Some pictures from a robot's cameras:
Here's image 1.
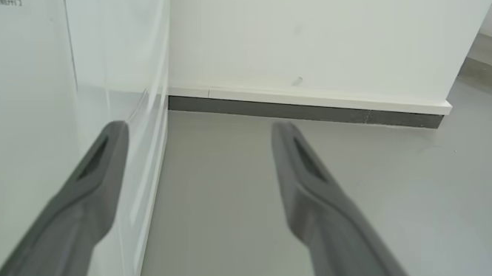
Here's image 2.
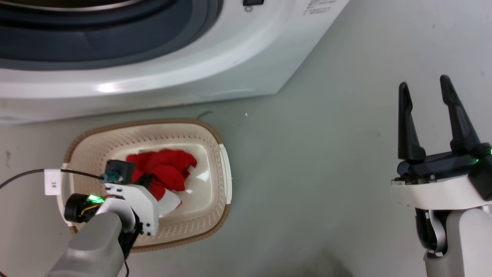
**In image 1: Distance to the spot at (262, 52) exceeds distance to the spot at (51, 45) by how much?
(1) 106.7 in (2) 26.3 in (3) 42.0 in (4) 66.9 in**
2

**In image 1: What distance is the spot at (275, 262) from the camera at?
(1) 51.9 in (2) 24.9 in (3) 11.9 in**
2

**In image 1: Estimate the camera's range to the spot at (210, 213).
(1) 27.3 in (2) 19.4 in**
1

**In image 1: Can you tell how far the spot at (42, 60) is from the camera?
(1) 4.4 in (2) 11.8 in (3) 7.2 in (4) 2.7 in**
3

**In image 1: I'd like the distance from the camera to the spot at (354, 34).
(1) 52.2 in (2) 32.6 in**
2

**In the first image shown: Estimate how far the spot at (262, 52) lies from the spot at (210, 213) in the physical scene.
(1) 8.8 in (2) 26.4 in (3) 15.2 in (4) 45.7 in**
3

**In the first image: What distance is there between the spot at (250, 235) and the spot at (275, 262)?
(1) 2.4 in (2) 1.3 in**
1

